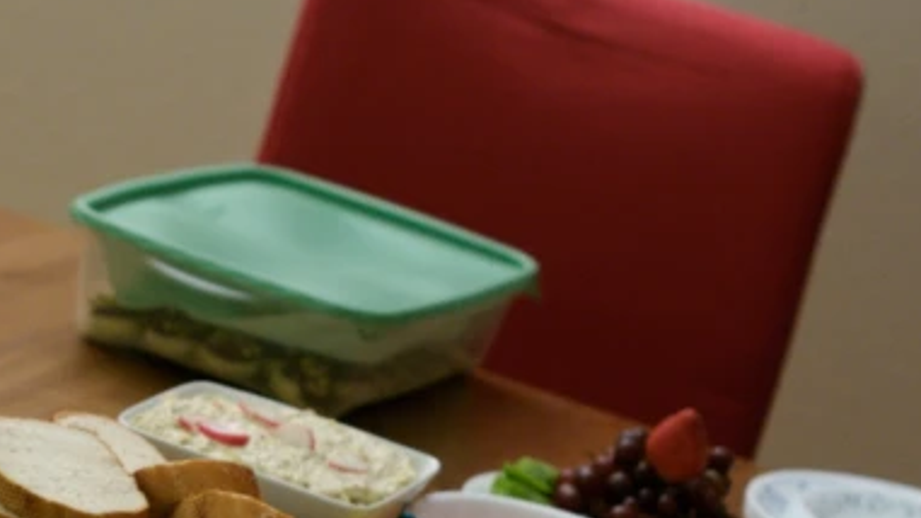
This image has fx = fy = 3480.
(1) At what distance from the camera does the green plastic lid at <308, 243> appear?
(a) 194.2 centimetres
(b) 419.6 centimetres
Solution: a
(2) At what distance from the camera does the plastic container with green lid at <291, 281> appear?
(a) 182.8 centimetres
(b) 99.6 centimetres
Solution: a
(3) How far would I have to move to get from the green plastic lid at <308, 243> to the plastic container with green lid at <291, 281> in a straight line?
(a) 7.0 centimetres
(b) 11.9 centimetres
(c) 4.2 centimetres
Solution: b
